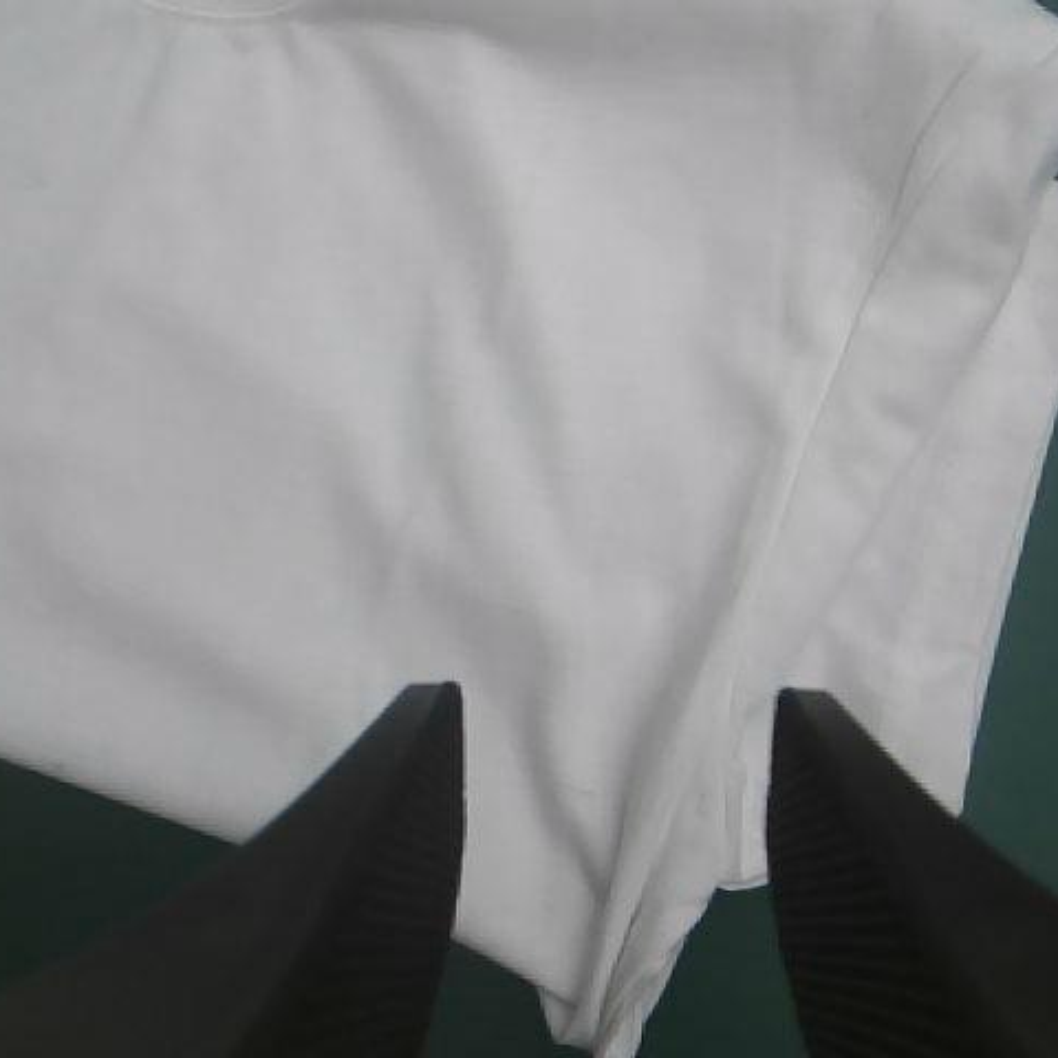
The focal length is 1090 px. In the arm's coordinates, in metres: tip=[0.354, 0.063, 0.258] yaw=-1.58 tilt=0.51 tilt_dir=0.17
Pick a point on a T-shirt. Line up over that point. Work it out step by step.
T-shirt: at (585, 362)
Going straight down, the gripper lands at: (665, 689)
Gap right in the image ≈ -0.025 m
Gap up in the image ≈ 0.091 m
Image right, in the arm's axes = (cos(yaw), sin(yaw)) = (cos(-1.58), sin(-1.58)) = (-0.009, -1.000)
Image up, in the arm's axes = (-sin(yaw), cos(yaw)) = (1.000, -0.009)
Move = gap right × image right + gap up × image up = -0.025 × (-0.009, -1.000) + 0.091 × (1.000, -0.009) = (0.091, 0.024) m
New position = tip + move = (0.354, 0.063) + (0.091, 0.024) = (0.445, 0.087) m
Length of the move = √(0.091² + 0.024²) = 0.094 m
Lined up already (within 0.02 m)? 0.094 ≥ 0.02, so no
